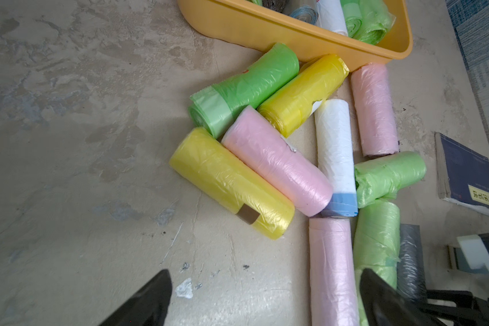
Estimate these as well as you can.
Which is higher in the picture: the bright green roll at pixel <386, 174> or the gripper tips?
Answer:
The bright green roll at pixel <386, 174>
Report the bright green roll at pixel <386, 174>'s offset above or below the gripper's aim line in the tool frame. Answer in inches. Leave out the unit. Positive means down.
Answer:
1.4
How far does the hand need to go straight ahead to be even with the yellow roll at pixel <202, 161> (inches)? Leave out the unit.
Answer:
3.8
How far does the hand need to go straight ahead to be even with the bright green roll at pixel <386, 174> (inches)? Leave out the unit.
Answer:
6.4
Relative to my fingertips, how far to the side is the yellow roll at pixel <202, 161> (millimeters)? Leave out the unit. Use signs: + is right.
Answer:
-58
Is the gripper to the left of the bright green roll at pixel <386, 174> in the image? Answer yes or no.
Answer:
Yes
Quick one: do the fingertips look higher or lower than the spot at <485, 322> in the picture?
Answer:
Higher
